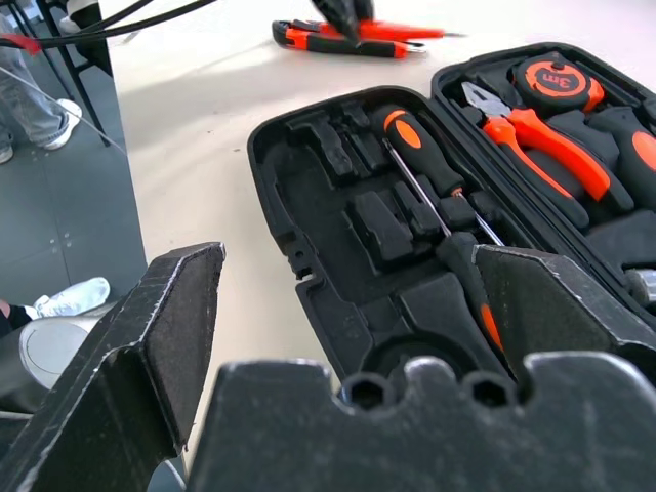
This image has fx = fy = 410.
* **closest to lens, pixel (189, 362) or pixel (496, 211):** pixel (189, 362)
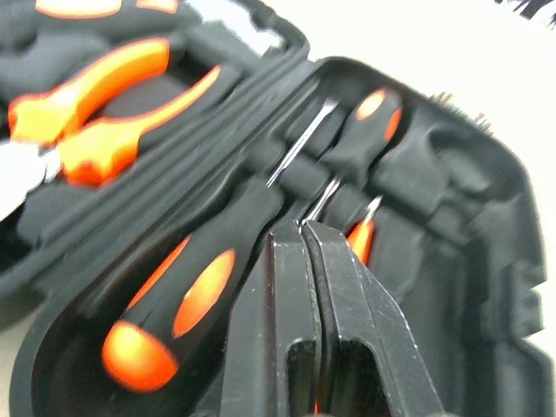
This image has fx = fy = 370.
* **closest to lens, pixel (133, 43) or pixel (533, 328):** pixel (533, 328)
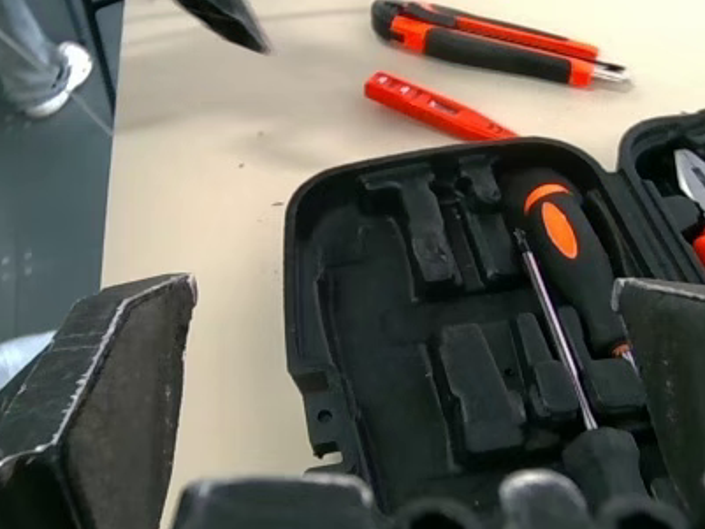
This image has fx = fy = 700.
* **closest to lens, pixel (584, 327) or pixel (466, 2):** pixel (584, 327)
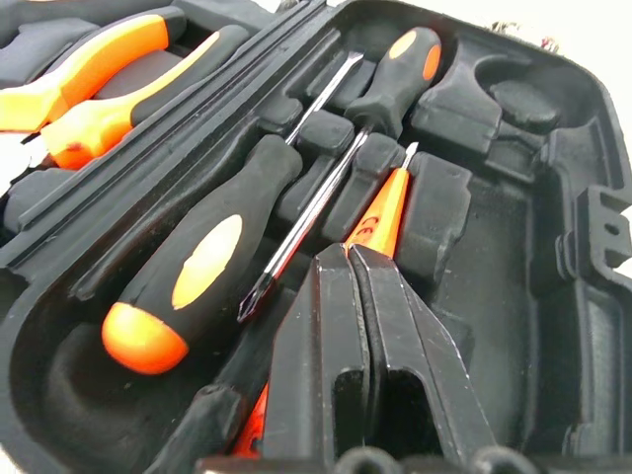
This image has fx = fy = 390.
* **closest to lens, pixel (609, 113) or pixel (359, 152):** pixel (359, 152)
